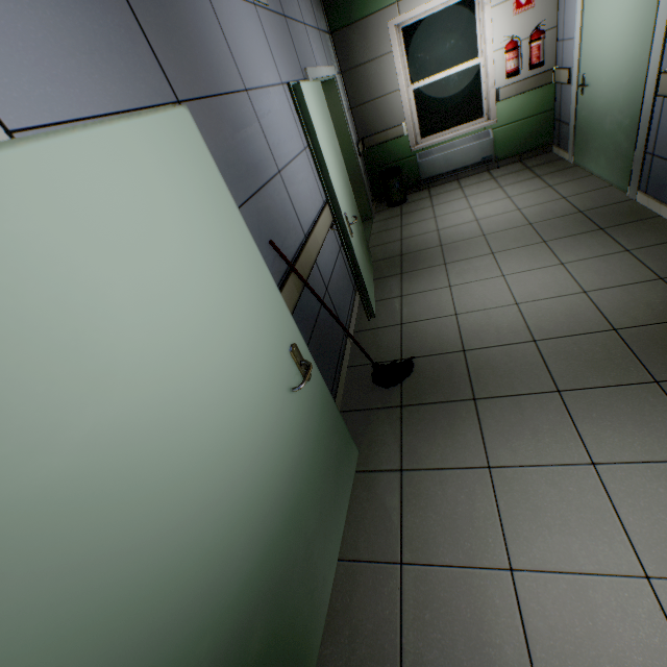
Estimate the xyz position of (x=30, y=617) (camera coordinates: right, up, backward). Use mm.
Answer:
(-550, -516, -605)

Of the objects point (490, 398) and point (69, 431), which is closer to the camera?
point (69, 431)

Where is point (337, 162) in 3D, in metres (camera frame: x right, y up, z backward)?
(0.04, 1.66, -3.24)

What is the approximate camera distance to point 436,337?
9.52ft

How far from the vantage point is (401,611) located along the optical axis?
1529 mm

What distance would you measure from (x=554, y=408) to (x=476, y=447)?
54cm

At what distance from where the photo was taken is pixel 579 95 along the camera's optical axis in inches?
169

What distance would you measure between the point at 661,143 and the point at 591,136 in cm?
139

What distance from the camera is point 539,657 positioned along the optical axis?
128cm

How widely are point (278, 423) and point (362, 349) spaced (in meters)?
1.23

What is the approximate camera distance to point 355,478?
83.3 inches

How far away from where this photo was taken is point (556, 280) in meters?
2.95

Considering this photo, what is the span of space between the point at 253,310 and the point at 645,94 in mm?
4230

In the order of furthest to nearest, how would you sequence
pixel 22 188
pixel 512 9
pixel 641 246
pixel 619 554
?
1. pixel 512 9
2. pixel 641 246
3. pixel 619 554
4. pixel 22 188

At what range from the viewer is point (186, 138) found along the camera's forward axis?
1.09 m

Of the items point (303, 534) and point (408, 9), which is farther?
point (408, 9)

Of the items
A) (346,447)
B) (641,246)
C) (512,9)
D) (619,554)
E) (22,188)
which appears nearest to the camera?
(22,188)

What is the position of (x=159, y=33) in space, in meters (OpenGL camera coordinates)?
(-0.73, 1.25, -1.39)

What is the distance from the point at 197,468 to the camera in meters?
0.99

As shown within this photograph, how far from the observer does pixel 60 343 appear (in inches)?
27.5

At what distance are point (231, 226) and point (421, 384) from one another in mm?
1840

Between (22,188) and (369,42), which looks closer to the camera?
(22,188)

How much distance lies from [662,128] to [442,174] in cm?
316
